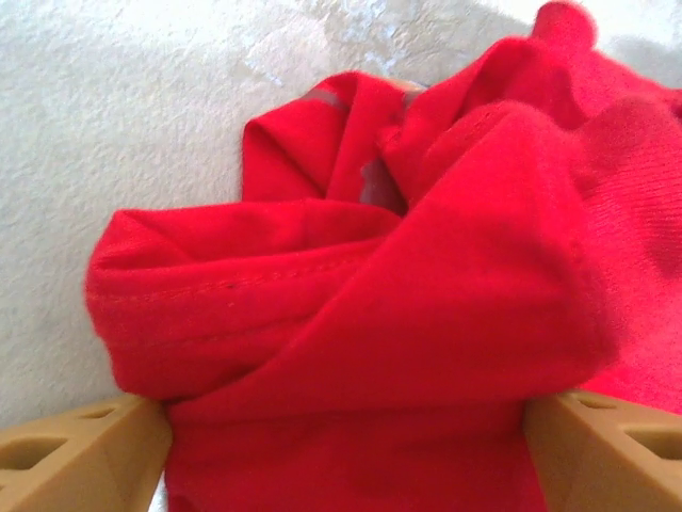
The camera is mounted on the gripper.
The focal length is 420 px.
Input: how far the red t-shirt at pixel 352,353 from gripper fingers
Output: 2.9 centimeters
